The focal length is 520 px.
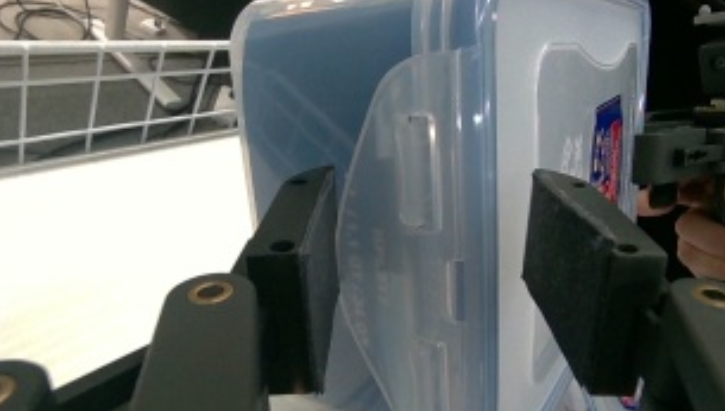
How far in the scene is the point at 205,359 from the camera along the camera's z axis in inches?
2.56

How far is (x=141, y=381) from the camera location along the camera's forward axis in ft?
0.20

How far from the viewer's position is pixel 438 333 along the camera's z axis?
0.13 m

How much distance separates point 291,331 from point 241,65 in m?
0.10

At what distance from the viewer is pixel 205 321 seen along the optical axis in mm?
72

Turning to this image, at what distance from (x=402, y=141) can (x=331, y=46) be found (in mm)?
37

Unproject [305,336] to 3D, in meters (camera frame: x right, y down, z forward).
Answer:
(-0.010, 0.022, 0.087)

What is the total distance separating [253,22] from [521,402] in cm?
14.8

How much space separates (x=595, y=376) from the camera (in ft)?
0.28

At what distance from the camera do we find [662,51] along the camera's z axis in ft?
3.44

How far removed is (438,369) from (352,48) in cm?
8.8

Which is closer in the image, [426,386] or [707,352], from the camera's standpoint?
[707,352]

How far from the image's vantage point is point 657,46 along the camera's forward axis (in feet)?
3.45

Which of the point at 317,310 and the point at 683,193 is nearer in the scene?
the point at 317,310

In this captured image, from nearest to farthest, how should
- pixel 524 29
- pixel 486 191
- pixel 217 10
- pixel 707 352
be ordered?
pixel 707 352 → pixel 486 191 → pixel 524 29 → pixel 217 10

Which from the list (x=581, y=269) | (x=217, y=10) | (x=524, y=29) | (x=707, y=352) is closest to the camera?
(x=707, y=352)

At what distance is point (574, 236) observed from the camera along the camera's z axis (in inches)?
3.61

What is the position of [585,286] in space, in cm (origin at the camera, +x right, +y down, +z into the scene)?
(3.9, 1.4, 8.6)

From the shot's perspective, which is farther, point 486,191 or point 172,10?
point 172,10

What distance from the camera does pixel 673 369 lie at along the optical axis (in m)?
0.07

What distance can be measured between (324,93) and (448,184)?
0.05 metres

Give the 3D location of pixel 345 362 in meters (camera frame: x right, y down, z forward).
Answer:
(-0.005, 0.051, 0.166)

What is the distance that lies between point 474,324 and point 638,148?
0.492 ft
